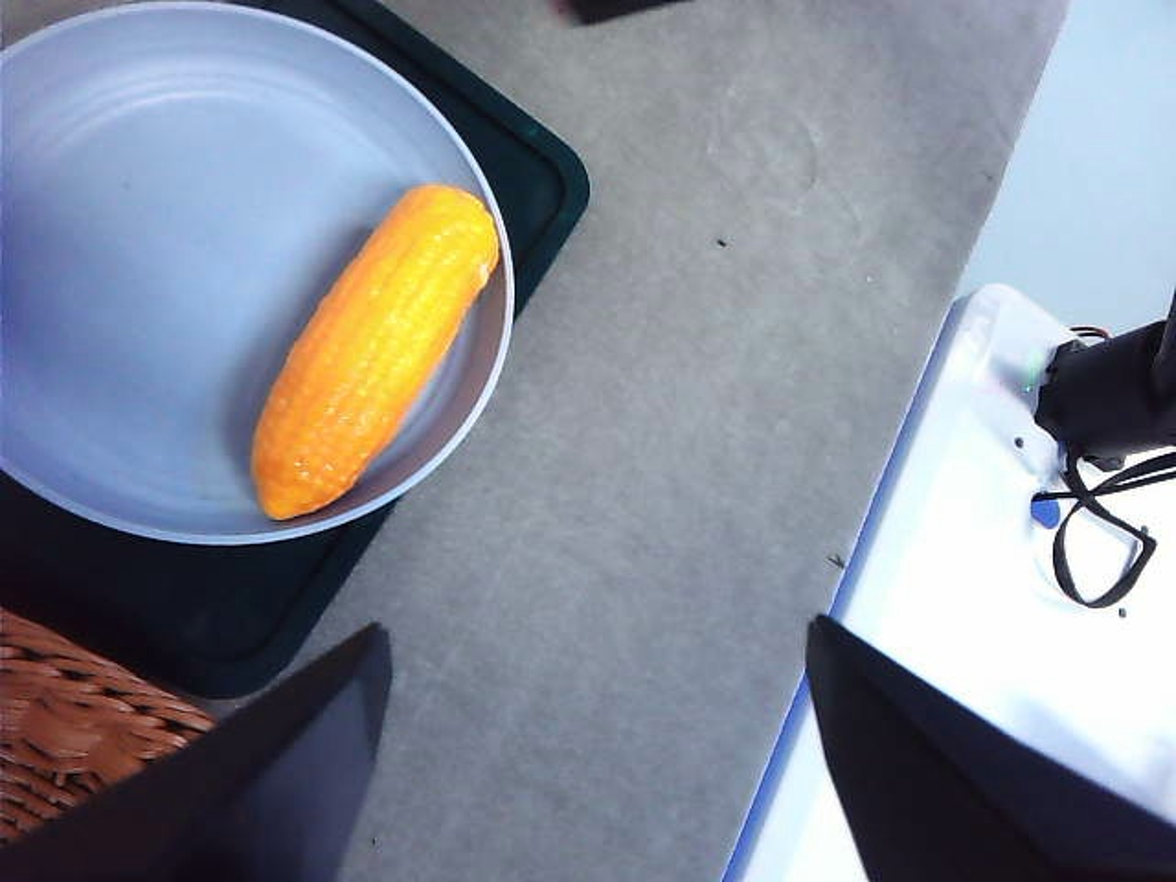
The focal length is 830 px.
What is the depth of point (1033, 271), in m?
0.484
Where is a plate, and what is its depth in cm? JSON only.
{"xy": [149, 241], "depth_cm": 31.4}
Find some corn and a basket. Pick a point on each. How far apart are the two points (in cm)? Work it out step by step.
Corn: pixel (377, 348), depth ≈ 29.3 cm
Basket: pixel (74, 719), depth ≈ 24.1 cm
Difference in the image plane ≈ 13.5 cm
Depth difference = 29.3 − 24.1 = 5.2 cm
Total distance = √(difference in the image plane² + depth difference²) = √(13.5² + 5.2²) = 14.5 cm
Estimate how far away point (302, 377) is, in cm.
29.0
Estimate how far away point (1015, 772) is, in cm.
7.9
